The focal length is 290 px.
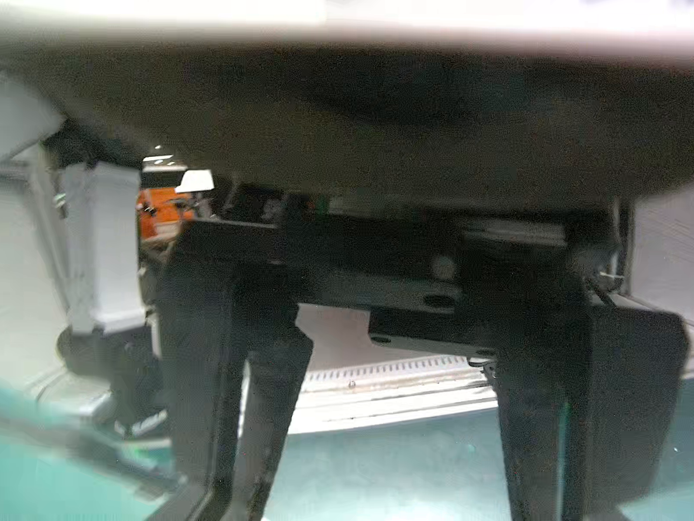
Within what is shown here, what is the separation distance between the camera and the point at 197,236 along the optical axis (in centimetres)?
6.7

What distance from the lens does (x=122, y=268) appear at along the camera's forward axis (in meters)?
0.33

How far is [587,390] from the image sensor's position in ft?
0.17

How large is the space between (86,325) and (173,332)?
34.2 centimetres

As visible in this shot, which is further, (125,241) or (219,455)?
(125,241)

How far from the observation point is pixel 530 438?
0.07 m

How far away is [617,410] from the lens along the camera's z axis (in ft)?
0.17

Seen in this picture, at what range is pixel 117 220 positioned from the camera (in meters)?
0.33

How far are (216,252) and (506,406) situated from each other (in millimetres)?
79

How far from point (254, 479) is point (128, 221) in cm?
33.0

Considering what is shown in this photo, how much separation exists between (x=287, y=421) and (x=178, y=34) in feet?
0.28

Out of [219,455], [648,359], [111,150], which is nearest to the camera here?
[648,359]

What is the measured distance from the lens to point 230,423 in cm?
7.2

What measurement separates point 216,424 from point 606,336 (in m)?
0.08

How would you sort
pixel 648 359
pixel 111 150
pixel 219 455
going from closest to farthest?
pixel 648 359, pixel 219 455, pixel 111 150

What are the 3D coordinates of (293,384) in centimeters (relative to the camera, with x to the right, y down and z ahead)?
(-1.4, 3.2, 8.5)

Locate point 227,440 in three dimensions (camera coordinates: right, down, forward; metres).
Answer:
(-0.027, 0.039, 0.073)

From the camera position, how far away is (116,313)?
0.33 meters

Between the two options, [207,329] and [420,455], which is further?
[420,455]

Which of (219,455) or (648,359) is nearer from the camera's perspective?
(648,359)

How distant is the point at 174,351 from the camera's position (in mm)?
67

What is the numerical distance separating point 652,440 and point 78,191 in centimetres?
41.5

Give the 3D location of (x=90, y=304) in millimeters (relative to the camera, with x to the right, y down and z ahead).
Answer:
(-248, 39, 323)
